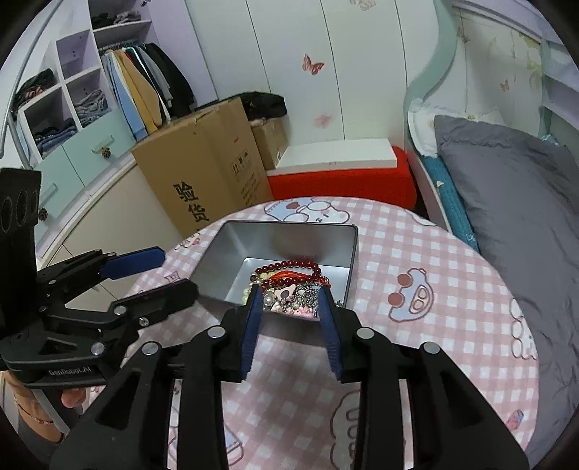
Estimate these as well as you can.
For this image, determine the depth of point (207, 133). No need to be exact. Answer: About 0.66 meters.
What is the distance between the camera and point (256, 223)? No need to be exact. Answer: About 0.23 meters.
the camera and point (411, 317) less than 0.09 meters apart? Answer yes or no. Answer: No.
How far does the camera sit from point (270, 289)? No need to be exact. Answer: About 0.23 meters.
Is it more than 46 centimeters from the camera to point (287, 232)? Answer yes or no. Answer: No.
